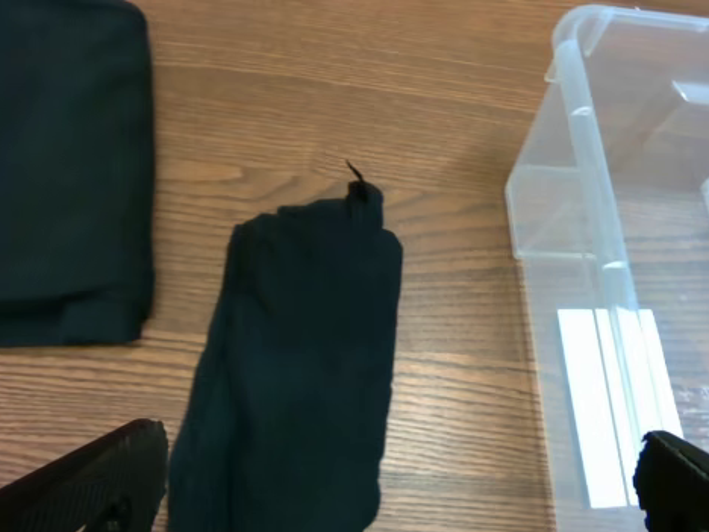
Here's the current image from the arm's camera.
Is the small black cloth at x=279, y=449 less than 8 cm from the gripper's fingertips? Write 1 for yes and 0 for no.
0
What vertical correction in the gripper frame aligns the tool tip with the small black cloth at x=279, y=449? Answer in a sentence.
It's 11.5 cm down.
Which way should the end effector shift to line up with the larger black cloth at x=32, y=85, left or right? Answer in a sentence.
That's left.
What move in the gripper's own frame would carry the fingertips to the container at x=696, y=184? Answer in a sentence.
The gripper should go 23.2 cm to the right, 3.3 cm down and 30.6 cm forward.
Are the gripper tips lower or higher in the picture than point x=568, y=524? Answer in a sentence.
The gripper tips are higher in the picture.
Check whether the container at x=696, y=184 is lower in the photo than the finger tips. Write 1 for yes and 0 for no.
0.
